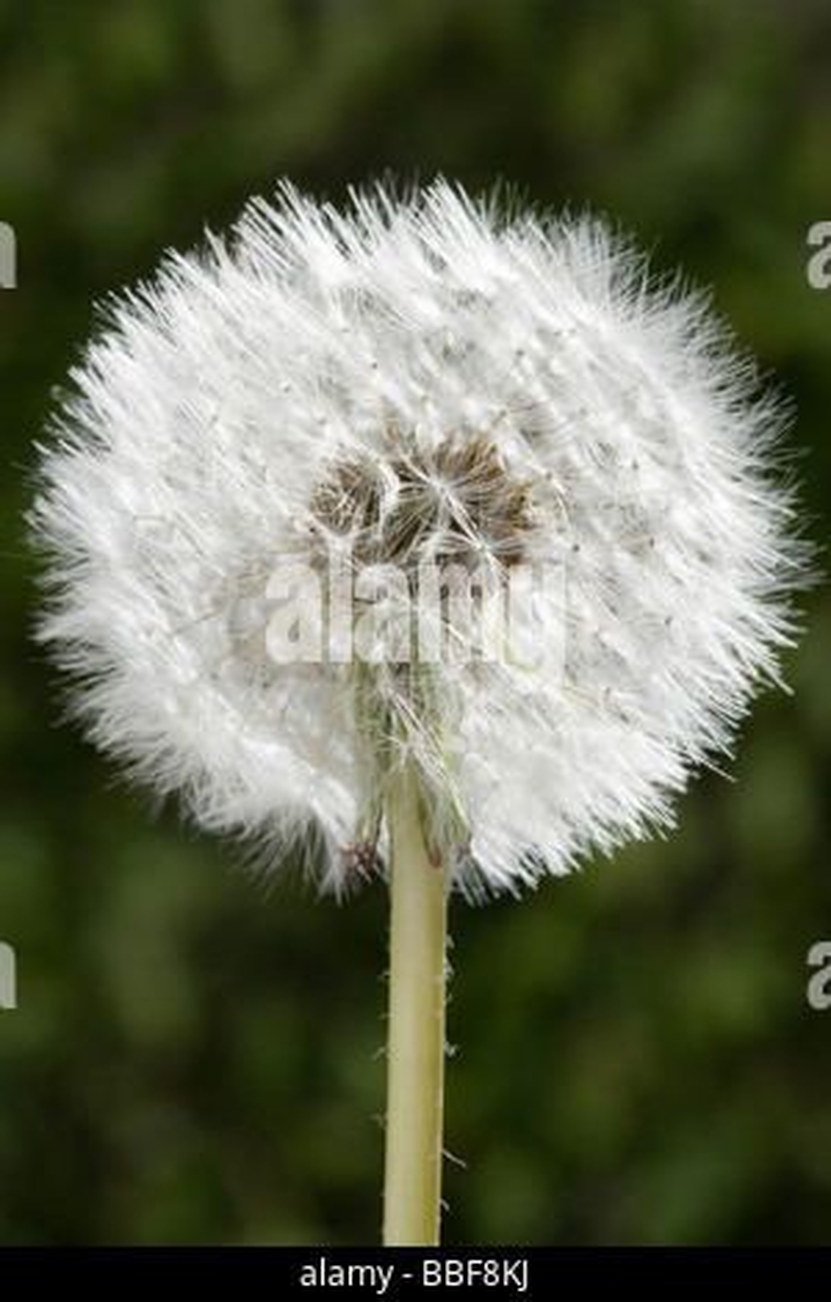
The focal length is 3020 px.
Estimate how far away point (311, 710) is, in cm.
20.2
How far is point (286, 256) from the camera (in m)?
0.203
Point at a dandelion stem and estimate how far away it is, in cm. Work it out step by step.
Pixel: (414, 1031)
Edges: (403, 777), (414, 1242)
Size in the image = sqrt((414 - 403)^2 + (1242 - 777)^2) = 465 px
Real size ≈ 2.8 cm
Depth = focal length * real size / size in the image = 3020 * 2.8 / 465 = 18.2 cm
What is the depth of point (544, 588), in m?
0.199
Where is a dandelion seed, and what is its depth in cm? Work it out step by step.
Pixel: (416, 475)
Edges: (42, 483), (799, 583)
Size in the image = sqrt((799 - 42)^2 + (583 - 483)^2) = 764 px
Real size ≈ 5.1 cm
Depth = focal length * real size / size in the image = 3020 * 5.1 / 764 = 20.2 cm
